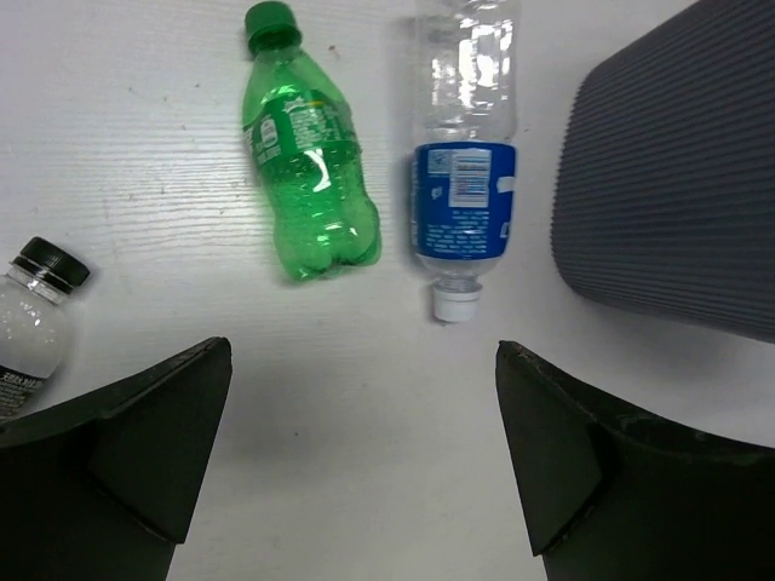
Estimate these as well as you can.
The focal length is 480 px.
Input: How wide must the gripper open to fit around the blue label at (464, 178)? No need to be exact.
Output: 6cm
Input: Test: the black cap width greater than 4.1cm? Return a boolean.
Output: false
